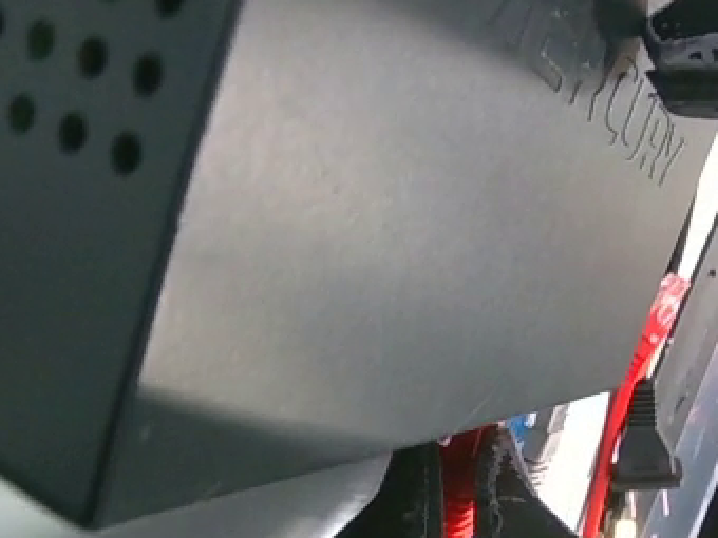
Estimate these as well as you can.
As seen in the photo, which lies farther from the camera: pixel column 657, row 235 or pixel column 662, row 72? Pixel column 657, row 235.
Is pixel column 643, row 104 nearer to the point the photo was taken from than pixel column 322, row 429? Nope.
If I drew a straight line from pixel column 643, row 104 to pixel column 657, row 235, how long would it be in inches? 1.9 inches.
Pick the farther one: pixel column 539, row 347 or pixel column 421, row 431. Pixel column 539, row 347.
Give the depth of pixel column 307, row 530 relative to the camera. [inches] 5.3 inches.
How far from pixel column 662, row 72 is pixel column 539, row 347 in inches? 1.8 inches.
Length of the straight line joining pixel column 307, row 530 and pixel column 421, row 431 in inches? 1.6 inches.
